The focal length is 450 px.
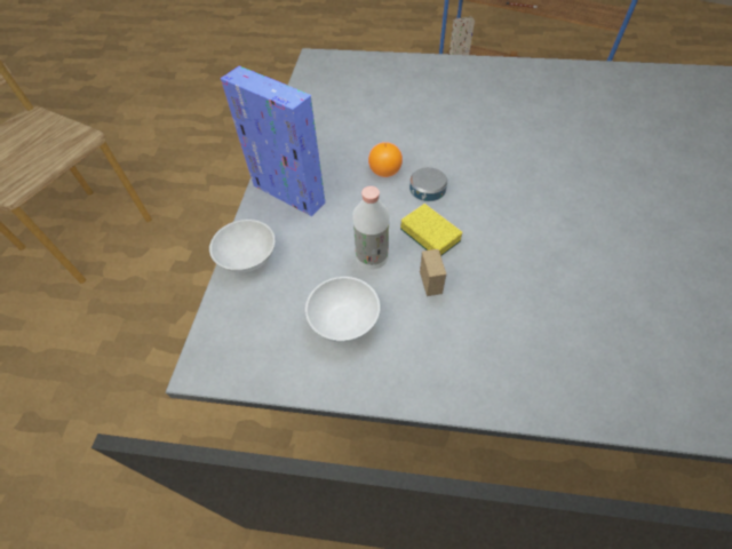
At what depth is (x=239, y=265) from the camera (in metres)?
0.929

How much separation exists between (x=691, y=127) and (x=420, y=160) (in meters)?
0.713

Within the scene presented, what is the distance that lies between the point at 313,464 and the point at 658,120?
121.2 centimetres

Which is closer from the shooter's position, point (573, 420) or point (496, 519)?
point (496, 519)

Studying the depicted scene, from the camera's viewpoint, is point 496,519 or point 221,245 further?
point 221,245

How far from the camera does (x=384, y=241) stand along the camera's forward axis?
34.14 inches

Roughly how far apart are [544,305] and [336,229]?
45.4cm

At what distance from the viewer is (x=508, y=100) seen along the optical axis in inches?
49.22

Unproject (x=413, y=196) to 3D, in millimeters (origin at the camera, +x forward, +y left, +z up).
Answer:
(1034, -109, 180)

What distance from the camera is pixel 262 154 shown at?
0.951 metres

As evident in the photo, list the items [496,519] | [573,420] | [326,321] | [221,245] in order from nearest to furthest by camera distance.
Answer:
[496,519]
[573,420]
[326,321]
[221,245]

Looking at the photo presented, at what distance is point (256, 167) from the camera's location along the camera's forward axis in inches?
39.45

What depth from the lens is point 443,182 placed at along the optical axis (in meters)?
1.014

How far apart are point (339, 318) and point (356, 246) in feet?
0.484

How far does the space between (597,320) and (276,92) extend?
72.7 centimetres

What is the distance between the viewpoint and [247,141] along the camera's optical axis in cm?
94.8

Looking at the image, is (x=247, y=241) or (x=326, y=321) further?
(x=247, y=241)

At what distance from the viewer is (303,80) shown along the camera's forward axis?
1.332m

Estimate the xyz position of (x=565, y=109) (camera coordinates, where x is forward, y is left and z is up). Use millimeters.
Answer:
(1220, -540, 447)

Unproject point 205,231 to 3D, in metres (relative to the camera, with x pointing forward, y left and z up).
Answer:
(2.001, 0.714, 0.190)

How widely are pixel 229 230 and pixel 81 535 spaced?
108.1 centimetres

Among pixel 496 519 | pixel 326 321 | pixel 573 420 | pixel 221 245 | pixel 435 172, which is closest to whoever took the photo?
pixel 496 519

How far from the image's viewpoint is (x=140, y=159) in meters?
2.299
